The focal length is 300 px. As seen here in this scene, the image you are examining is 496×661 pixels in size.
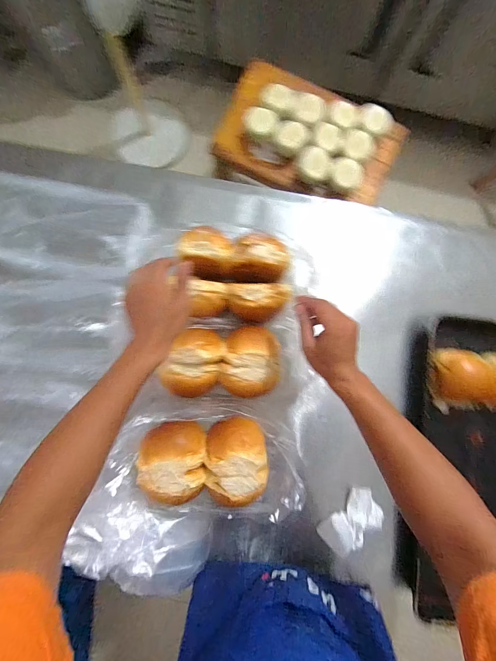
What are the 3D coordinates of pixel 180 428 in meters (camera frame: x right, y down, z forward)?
(-0.124, 0.181, 0.546)

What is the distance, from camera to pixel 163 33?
120.2cm

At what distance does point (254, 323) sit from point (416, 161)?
1.456 meters

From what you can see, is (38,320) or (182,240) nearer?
(182,240)

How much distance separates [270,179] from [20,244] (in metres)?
0.764

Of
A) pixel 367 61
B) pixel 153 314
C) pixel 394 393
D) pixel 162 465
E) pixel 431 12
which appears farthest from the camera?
pixel 367 61

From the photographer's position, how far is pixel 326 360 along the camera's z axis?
0.447m

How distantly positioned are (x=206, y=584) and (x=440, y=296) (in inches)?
29.58

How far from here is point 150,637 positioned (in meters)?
1.289

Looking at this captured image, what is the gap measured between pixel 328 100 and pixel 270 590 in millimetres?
1246

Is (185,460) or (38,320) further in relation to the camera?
(38,320)

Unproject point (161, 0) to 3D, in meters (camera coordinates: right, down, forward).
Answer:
(-0.329, -1.262, 1.137)

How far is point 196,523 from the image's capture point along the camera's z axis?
1.874ft

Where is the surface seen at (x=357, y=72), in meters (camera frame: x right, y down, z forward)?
(0.470, -1.108, 1.275)

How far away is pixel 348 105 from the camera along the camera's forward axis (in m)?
0.932

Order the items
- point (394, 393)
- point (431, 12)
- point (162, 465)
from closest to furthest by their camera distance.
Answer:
point (162, 465) < point (394, 393) < point (431, 12)

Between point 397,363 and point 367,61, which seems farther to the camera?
point 367,61

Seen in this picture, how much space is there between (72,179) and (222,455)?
0.675 metres

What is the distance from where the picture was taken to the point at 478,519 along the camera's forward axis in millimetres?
333

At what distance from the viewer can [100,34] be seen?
3.499ft

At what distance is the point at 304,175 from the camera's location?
990mm

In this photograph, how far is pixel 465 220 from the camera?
158.0 cm

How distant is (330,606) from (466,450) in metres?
0.424
